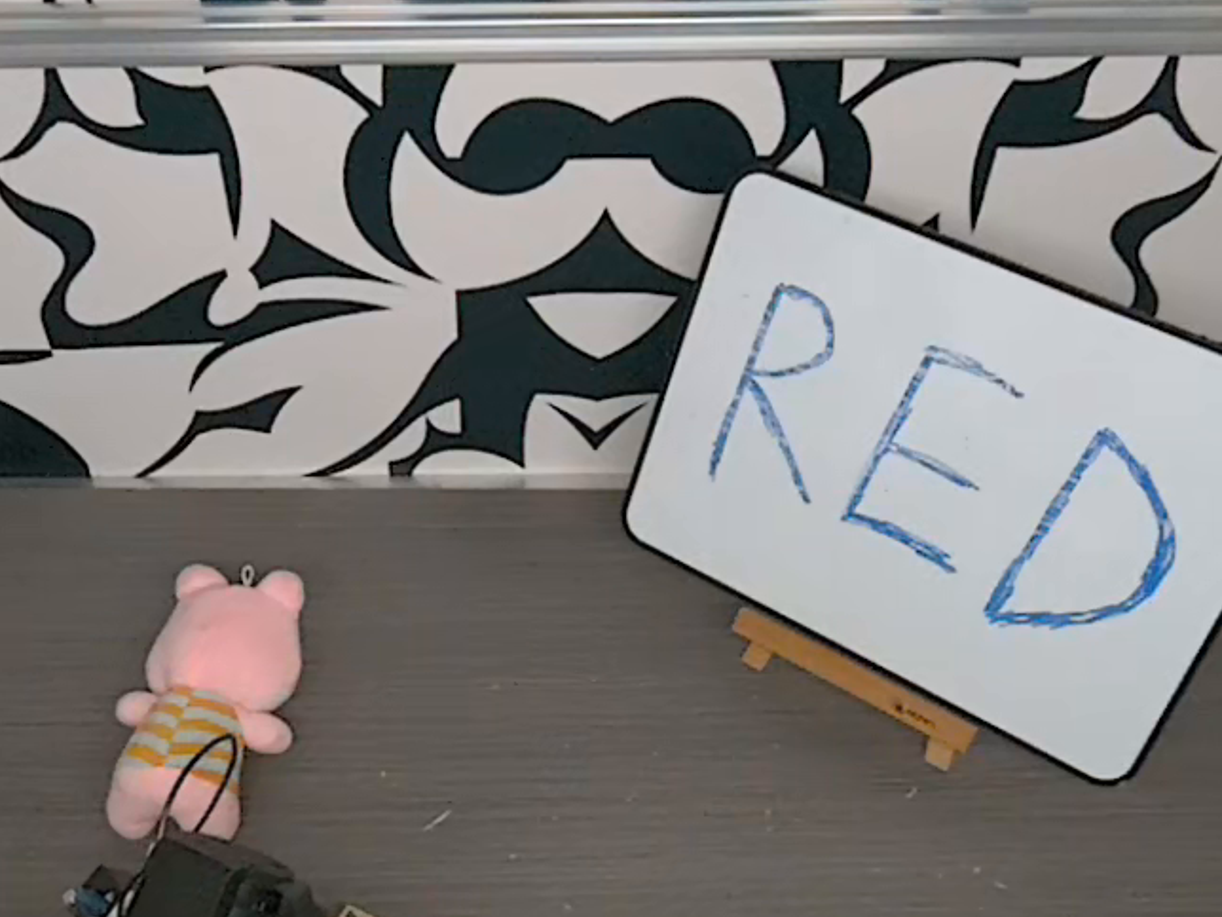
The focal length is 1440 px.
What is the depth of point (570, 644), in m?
1.101
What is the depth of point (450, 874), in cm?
101.4
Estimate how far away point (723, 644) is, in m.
1.095
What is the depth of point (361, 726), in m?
1.052
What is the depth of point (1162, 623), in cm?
92.8
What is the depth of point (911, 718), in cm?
102.2
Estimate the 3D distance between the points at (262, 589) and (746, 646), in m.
0.367
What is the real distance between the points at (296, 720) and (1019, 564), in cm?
52.2
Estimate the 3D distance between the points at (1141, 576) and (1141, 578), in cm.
0.2
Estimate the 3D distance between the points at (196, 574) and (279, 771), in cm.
16.3
